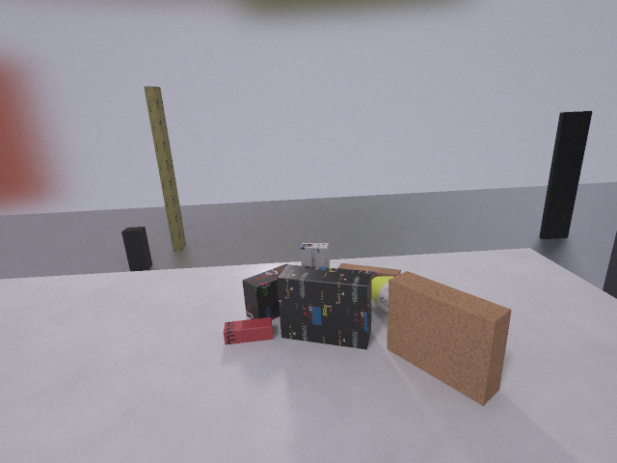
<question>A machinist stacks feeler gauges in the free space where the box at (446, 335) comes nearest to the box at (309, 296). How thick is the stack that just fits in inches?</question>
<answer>0.8in.</answer>
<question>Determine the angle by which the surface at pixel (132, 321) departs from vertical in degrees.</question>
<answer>90 deg.</answer>
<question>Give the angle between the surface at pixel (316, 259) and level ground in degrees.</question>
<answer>90 deg.</answer>
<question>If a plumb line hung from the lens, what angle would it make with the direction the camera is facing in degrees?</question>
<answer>71 deg.</answer>
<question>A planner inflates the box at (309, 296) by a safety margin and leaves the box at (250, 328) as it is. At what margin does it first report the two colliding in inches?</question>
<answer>0.4in.</answer>
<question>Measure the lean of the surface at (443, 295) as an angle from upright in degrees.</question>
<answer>89 deg.</answer>
